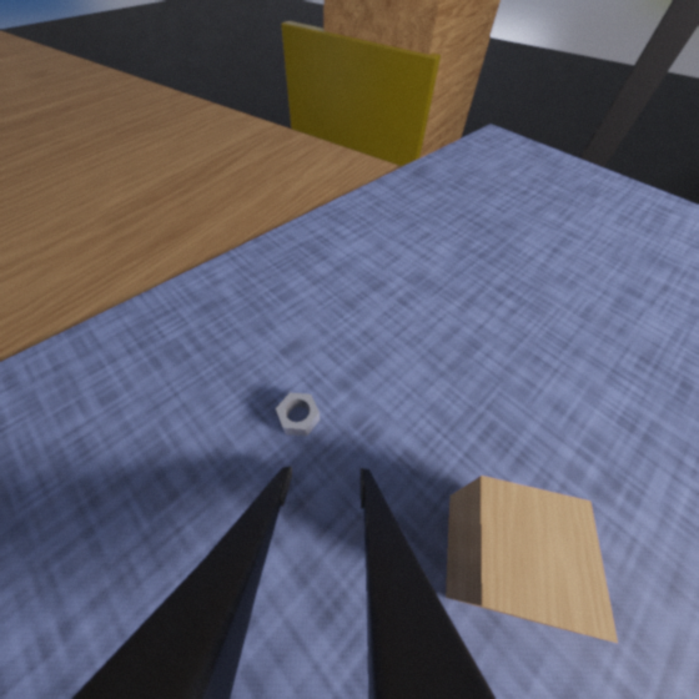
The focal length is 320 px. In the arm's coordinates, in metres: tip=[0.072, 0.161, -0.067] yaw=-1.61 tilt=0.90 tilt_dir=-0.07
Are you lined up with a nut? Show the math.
Nut: pixel (295, 403)
Where the gripper would land, going straight down: (326, 477)
Gap right in the picture ≈ -0.016 m
Gap up in the picture ≈ 0.029 m
Picture right, in the arm's axes = (cos(yaw), sin(yaw)) = (cos(-1.61), sin(-1.61)) = (-0.039, -0.999)
Picture up, in the arm's axes = (-sin(yaw), cos(yaw)) = (0.999, -0.039)
Move = gap right × picture right + gap up × picture up = -0.016 × (-0.039, -0.999) + 0.029 × (0.999, -0.039) = (0.030, 0.015) m
Target = tip + move = (0.072, 0.161) + (0.030, 0.015) = (0.102, 0.176) m
Length of the move = √(0.030² + 0.015²) = 0.034 m
Lined up (within 0.02 m)? 0.034 ≥ 0.02, so no
